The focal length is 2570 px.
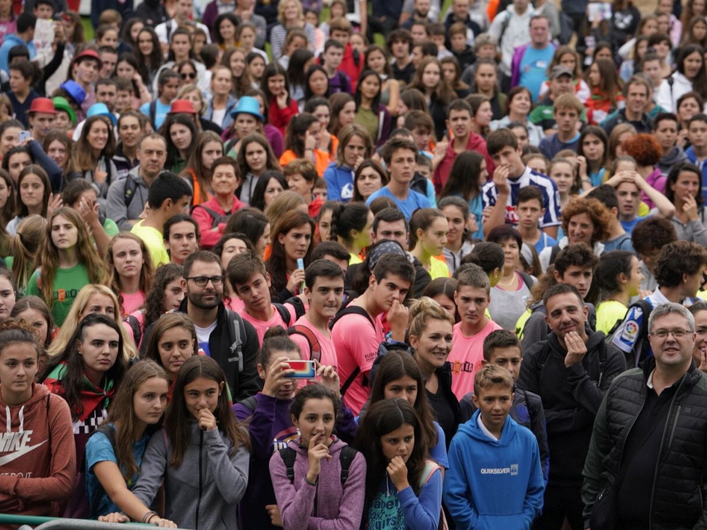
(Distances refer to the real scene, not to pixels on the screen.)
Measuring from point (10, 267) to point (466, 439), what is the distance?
20.7 ft

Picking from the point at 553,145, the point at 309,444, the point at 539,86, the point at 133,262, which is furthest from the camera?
the point at 539,86

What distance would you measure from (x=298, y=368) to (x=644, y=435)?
208 cm

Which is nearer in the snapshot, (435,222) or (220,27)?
(435,222)

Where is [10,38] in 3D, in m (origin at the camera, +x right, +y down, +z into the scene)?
(-4.64, -3.07, 34.80)

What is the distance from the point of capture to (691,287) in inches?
704

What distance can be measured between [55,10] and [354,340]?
75.7 ft

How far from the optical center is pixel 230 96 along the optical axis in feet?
102

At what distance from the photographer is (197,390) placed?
13.9 metres

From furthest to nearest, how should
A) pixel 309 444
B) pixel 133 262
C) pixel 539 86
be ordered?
pixel 539 86, pixel 133 262, pixel 309 444

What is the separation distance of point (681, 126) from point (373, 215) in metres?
10.5

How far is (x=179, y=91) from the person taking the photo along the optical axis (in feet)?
95.6

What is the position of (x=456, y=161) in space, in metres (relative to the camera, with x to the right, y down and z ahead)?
(1.01, -1.02, 25.10)

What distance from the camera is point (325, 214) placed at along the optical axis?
21.1 m

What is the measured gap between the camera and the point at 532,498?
14.9 meters

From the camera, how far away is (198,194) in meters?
24.2

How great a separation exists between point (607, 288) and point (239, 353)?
3.57m

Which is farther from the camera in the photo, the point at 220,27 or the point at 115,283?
the point at 220,27

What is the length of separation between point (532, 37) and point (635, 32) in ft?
14.6

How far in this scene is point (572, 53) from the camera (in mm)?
34226

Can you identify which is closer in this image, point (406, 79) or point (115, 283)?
point (115, 283)

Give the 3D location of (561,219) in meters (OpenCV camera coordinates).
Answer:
(1.93, -0.42, 23.85)

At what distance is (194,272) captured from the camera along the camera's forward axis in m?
16.1
